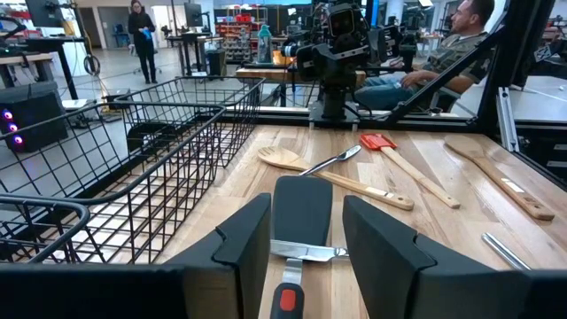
**Question:** With the camera's rightward direction counted as positive, is the sideways correction the gripper needs to line up with the wooden handle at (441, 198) positive or negative?
**Answer:** Positive

**Question:** Suppose the image were accidentally flipped top-to-bottom. On which side of centre would the wooden handle then be, right or left?
**Answer:** Right

